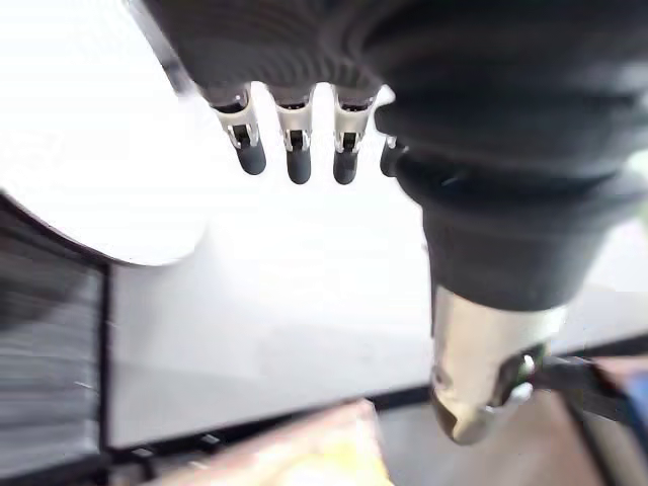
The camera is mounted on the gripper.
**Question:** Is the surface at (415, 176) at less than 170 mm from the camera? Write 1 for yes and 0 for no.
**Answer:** 1

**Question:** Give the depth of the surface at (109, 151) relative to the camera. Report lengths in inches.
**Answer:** 20.0

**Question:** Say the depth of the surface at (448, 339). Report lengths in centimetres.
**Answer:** 11.5

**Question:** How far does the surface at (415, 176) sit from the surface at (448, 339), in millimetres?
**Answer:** 68

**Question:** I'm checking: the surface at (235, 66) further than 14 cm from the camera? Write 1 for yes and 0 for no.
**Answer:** 0

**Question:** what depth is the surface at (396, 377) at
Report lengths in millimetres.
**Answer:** 603

